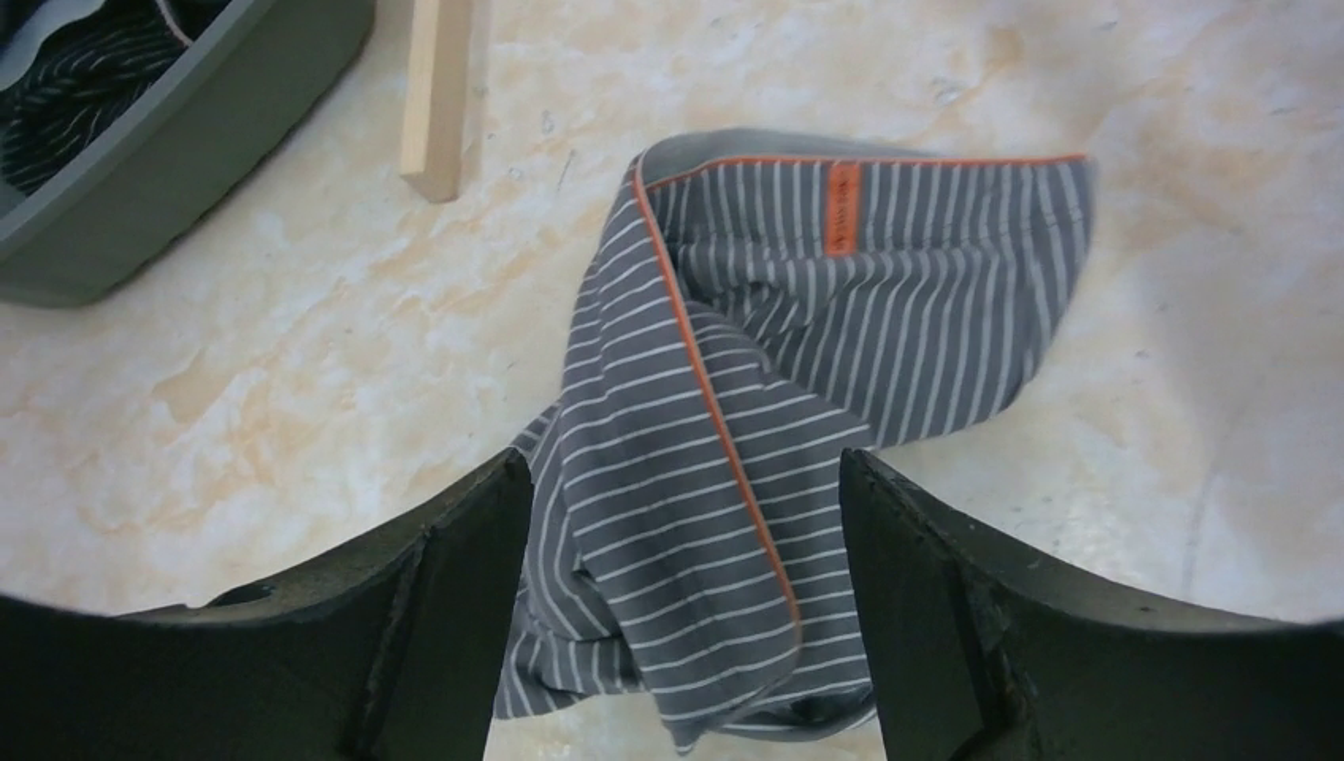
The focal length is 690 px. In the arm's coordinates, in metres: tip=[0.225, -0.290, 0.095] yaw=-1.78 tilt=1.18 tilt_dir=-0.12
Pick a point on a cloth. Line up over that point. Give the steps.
Cloth: at (828, 286)
Going straight down, the gripper lands at: (706, 487)
Offset right in the image ≈ 0.034 m
Offset up in the image ≈ 0.067 m
Image right, in the arm's axes = (cos(yaw), sin(yaw)) = (cos(-1.78), sin(-1.78)) = (-0.208, -0.978)
Image up, in the arm's axes = (-sin(yaw), cos(yaw)) = (0.978, -0.208)
Move = offset right × image right + offset up × image up = 0.034 × (-0.208, -0.978) + 0.067 × (0.978, -0.208) = (0.058, -0.047) m
Goal = tip + move = (0.225, -0.290) + (0.058, -0.047) = (0.283, -0.337) m
Distance to move = √(0.058² + (-0.047)²) = 0.075 m
Already lined up (within 0.02 m)? 0.075 ≥ 0.02, so no
